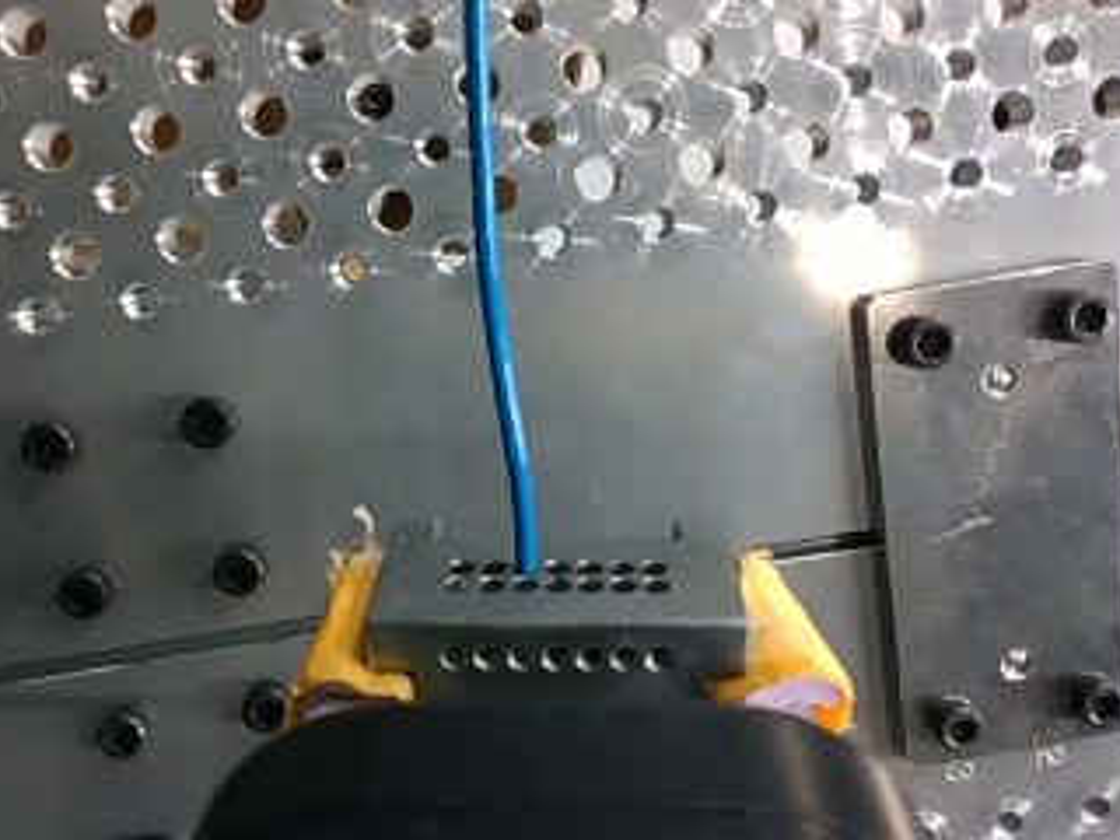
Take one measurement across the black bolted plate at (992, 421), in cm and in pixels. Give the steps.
Actual span: about 9.9 cm
Edges: (983, 281), (1035, 744)
Span in pixels = sqrt((1035 - 983)^2 + (744 - 281)^2) = 466 px
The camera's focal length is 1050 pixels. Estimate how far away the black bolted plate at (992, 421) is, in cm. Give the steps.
Distance = focal length * actual span / span in pixels = 1050 * 9.9 / 466 = 22.3 cm
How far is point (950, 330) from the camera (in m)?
0.20
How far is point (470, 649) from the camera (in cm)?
10.7
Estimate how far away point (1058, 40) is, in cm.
20.1
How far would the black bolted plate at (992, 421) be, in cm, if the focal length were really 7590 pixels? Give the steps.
Distance = focal length * actual span / span in pixels = 7590 * 9.9 / 466 = 161.2 cm
